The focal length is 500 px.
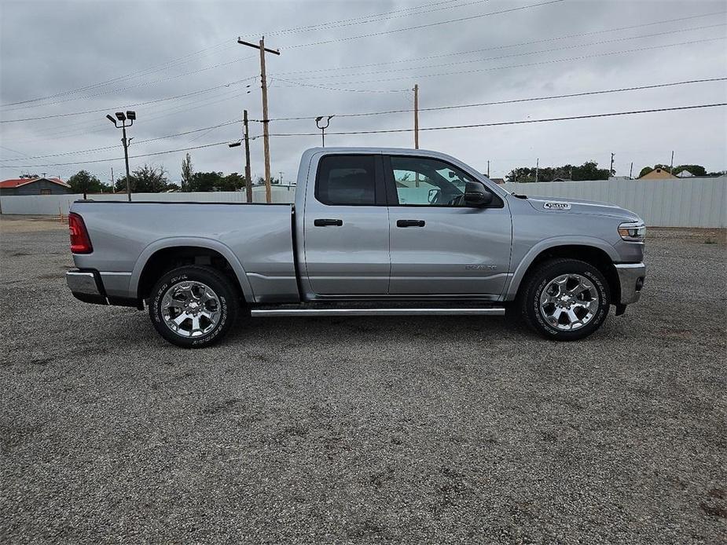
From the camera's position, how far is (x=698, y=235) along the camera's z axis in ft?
56.6

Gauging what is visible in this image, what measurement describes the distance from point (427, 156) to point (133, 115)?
86.7ft

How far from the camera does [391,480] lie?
2625mm

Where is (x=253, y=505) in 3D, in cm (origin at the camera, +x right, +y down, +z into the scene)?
(-53, 113, 241)

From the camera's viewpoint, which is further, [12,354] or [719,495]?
[12,354]

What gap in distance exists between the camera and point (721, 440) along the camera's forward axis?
3014mm

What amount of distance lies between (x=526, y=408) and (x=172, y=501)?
7.62ft

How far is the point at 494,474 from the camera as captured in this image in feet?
8.75

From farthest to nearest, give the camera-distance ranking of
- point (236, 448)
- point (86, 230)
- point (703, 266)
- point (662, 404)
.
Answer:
1. point (703, 266)
2. point (86, 230)
3. point (662, 404)
4. point (236, 448)

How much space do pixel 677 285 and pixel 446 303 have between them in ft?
16.8

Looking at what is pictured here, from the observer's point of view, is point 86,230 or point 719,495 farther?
point 86,230

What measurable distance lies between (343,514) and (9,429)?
2352mm

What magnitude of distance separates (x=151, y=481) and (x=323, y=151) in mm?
3409

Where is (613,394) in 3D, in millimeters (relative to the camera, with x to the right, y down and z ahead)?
(1862, 910, 3703)

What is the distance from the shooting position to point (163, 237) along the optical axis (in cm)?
464

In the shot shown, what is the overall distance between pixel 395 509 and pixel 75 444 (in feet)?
6.55

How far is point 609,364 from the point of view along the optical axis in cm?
433

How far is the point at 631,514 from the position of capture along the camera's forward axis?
2.34 m

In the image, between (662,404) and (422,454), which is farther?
(662,404)

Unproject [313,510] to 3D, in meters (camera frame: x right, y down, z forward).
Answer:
(-0.24, 1.14, 2.38)

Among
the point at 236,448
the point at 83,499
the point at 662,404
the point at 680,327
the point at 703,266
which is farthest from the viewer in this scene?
the point at 703,266

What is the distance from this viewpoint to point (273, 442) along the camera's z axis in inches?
119

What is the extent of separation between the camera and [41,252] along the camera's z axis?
13.9 metres
